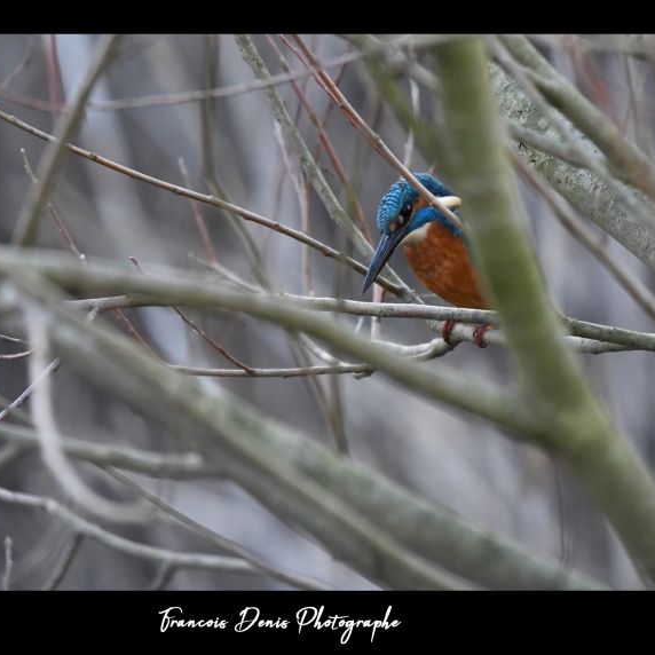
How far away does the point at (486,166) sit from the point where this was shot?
31.3cm
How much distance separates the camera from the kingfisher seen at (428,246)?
60.5cm
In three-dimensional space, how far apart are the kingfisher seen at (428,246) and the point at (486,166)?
29.3cm
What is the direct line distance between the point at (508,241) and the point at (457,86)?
4.4cm
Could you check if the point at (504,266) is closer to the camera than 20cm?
No
